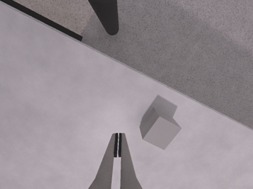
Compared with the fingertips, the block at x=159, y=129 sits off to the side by 65 mm right.
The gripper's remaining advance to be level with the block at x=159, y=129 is 75 mm.
